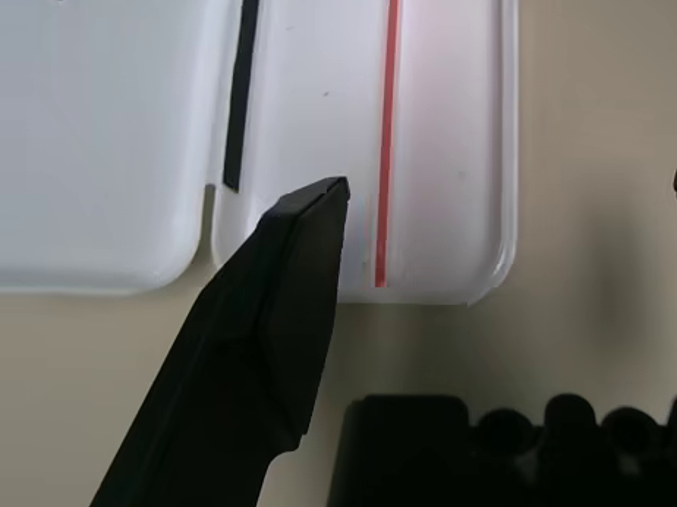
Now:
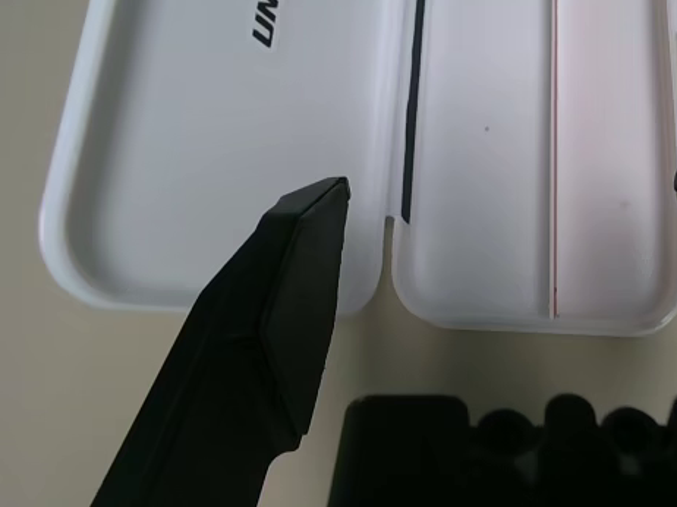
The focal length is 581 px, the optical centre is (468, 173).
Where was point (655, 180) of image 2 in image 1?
[489, 150]
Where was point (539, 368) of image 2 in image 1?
[368, 339]
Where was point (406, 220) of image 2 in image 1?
[233, 188]
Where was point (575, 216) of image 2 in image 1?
[409, 184]
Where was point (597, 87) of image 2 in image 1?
[438, 52]
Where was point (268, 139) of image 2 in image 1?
[57, 103]
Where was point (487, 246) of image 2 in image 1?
hidden
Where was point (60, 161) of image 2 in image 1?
out of view
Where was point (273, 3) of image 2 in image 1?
out of view
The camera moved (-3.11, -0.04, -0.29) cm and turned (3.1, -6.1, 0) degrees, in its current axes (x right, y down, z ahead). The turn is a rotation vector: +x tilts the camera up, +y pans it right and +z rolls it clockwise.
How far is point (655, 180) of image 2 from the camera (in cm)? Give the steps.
Match in image 1: (489, 150)
Lens distortion: small
Corrected for the turn = (489, 150) rotated by (-3.1, 6.1, 0) degrees = (551, 181)
Disparity in x = 551 - 655 = -104 px
Pixels from centre = 551 - 468 = 83 px
Depth = (focal length * move right - pixels from centre * move ahead) / disparity = (581 * (-3.11) - 83 * (-0.29)) / (-104) = (-1806.91 - (-24.07)) / (-104) = -1782.84 / (-104) = 17.1 cm
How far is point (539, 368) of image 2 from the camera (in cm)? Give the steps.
Match in image 1: (368, 339)
Lens distortion: small
Corrected for the turn = (368, 339) rotated by (-3.1, 6.1, 0) degrees = (430, 371)
Disparity in x = 430 - 539 = -109 px
Pixels from centre = 430 - 468 = -38 px
Depth = (focal length * move right - pixels from centre * move ahead) / disparity = (581 * (-3.11) - (-38) * (-0.29)) / (-109) = (-1806.91 - 11.02) / (-109) = -1817.93 / (-109) = 16.7 cm
